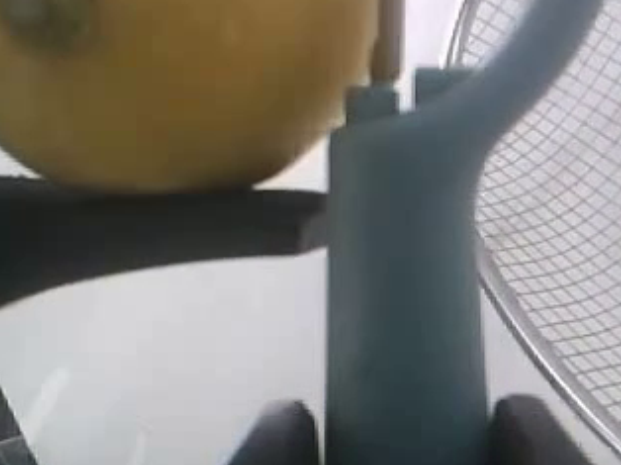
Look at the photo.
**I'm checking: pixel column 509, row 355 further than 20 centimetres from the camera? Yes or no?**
yes

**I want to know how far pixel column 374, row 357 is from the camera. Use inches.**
4.1 inches

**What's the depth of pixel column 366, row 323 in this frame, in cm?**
10.4 centimetres

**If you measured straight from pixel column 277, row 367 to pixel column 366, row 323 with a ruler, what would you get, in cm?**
34.2 centimetres

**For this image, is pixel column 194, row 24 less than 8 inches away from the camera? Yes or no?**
yes

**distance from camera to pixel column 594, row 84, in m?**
0.350 metres

